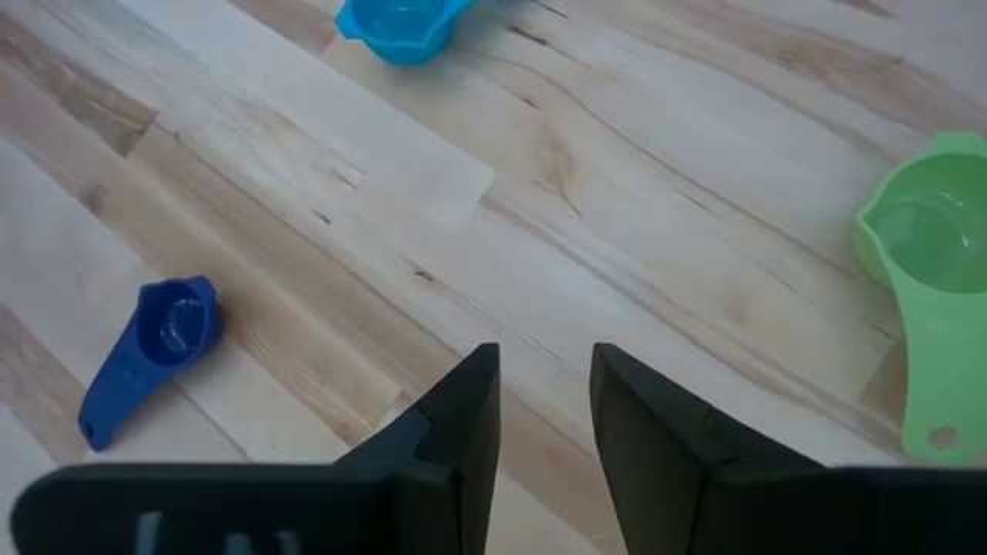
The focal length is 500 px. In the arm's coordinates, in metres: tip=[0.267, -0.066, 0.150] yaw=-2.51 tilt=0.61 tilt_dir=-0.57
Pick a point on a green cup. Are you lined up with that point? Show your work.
Green cup: at (924, 232)
Spot straight below the gripper: (600, 380)
Error right in the image ≈ 0.154 m
Error up in the image ≈ 0.068 m
Image right, in the arm's axes = (cos(yaw), sin(yaw)) = (cos(-2.51), sin(-2.51)) = (-0.807, -0.590)
Image up, in the arm's axes = (-sin(yaw), cos(yaw)) = (0.590, -0.807)
Move = error right × image right + error up × image up = 0.154 × (-0.807, -0.590) + 0.068 × (0.590, -0.807) = (-0.084, -0.146) m
New position = tip + move = (0.267, -0.066) + (-0.084, -0.146) = (0.183, -0.212) m
Length of the move = √((-0.084)² + (-0.146)²) = 0.168 m
Lined up (within 0.02 m)? 0.168 ≥ 0.02, so no
